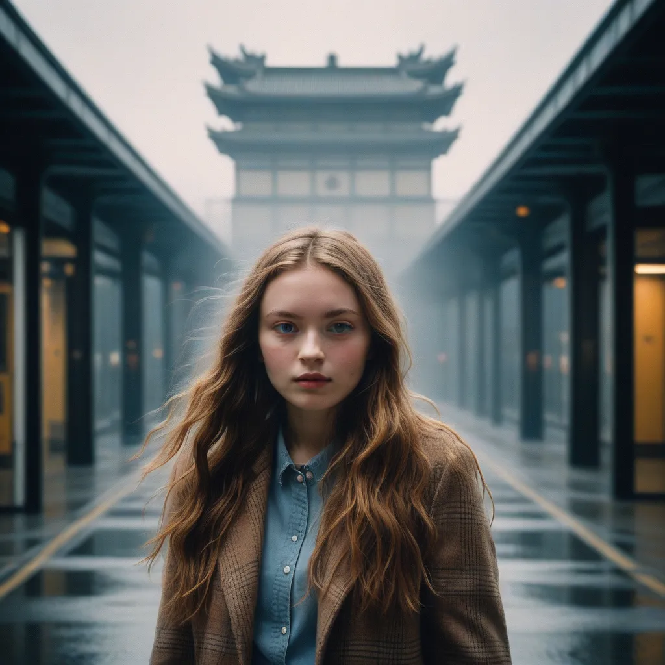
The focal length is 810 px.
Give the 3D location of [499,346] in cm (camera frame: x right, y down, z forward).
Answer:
(391, 33, 1903)

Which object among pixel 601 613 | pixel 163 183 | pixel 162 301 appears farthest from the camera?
pixel 162 301

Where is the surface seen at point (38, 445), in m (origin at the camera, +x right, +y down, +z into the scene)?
(-3.17, 1.22, 8.78)

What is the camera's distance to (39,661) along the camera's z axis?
4.68 metres

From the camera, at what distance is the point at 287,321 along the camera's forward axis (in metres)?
1.86

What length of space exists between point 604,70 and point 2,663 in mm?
6473

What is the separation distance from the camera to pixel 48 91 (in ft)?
24.2

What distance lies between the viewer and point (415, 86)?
161ft

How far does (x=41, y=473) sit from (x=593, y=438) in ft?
26.4

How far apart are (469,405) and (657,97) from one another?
1740cm

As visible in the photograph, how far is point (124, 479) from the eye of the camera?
1119 cm

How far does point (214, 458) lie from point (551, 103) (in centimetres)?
769

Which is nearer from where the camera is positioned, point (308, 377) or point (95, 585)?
point (308, 377)

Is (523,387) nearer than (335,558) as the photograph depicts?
No

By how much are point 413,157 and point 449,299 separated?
21818 millimetres

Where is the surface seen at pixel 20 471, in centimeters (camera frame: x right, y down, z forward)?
(-440, 195, 1146)

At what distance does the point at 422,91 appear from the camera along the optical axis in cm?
4766

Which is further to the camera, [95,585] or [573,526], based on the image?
[573,526]

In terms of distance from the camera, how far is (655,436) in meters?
12.4

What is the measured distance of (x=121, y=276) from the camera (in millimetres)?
16141

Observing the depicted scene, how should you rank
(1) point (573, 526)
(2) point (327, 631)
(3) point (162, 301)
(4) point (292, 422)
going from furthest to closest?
1. (3) point (162, 301)
2. (1) point (573, 526)
3. (4) point (292, 422)
4. (2) point (327, 631)

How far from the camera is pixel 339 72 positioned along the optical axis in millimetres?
50281

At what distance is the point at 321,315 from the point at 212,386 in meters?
0.44
